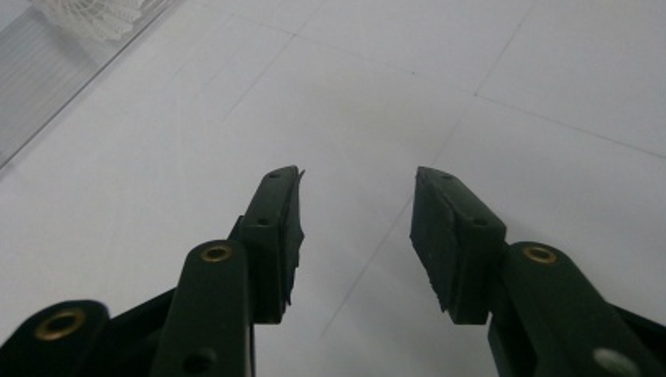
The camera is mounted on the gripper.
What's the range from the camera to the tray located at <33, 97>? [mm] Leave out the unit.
261
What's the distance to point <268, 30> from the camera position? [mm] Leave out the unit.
236
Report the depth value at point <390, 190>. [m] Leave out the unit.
0.166
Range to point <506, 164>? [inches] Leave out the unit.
6.3
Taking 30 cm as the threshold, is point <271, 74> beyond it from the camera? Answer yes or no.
No
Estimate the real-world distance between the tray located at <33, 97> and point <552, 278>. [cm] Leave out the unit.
34.0
